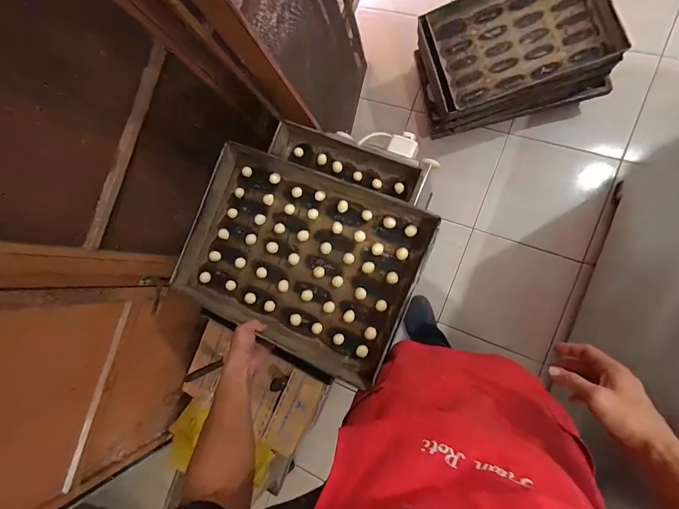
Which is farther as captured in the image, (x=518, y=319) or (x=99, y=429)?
(x=518, y=319)

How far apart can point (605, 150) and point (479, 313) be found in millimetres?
768

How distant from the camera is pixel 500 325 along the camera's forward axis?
4.353ft

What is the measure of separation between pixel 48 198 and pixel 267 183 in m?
0.397

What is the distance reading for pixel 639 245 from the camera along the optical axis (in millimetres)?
942

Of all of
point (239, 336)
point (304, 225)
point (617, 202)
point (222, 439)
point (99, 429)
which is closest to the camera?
point (222, 439)

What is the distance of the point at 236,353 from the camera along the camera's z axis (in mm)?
643

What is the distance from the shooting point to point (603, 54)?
1.019m

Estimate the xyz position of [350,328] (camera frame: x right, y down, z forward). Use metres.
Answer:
(0.023, 0.155, 0.706)

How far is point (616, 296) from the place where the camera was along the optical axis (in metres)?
0.966

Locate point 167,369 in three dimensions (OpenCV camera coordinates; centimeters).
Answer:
(-60.3, 40.4, 117.6)

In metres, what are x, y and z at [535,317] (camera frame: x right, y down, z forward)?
(0.748, 0.241, 1.283)

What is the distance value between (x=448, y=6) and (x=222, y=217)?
3.443 feet

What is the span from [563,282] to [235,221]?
1.178 metres

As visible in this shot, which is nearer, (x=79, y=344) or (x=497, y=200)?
(x=79, y=344)

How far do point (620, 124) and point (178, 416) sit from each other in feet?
6.446

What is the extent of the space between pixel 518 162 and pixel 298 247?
103.5cm

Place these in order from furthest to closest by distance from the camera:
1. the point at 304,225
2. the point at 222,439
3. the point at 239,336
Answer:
the point at 304,225 > the point at 239,336 > the point at 222,439

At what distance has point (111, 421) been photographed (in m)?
1.046

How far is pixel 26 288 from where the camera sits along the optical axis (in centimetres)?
62.7

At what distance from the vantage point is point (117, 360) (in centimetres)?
99.2

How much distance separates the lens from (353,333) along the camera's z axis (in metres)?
0.704

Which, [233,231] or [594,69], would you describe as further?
[594,69]
